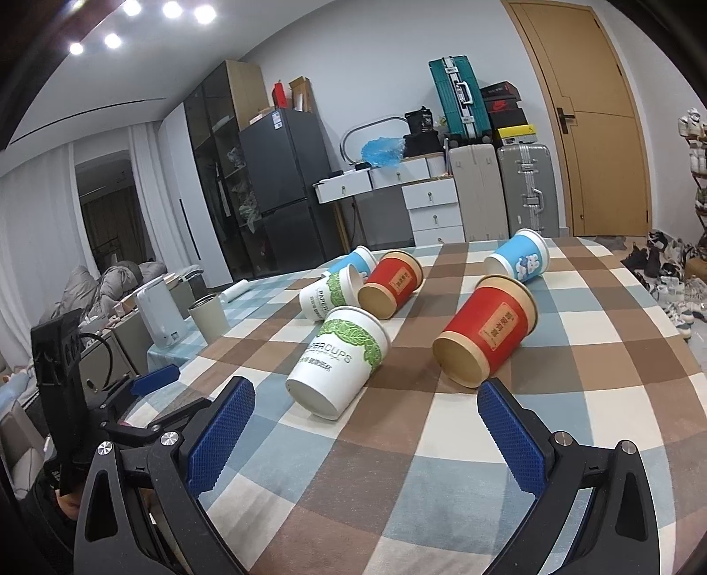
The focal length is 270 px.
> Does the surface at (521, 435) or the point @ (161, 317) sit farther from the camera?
the point @ (161, 317)
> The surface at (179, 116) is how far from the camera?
252 centimetres
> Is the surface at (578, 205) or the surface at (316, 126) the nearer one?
the surface at (578, 205)
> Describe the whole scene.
A gripper with blue textured pads is open over a table with a brown, blue and white checked cloth, where red, white-and-green and blue paper cups are tipped at angles. Another similar gripper device is at the left, held by a hand. Behind the table are a dark fridge, a white desk with drawers, stacked suitcases, a wooden door, and lots of shoes on the right.
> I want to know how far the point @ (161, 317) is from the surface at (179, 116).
382 centimetres
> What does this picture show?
A wrist or handheld gripper camera view of several colored paper cups on a checked tablecloth in a lived-in room with suitcases, a fridge and a door behind.
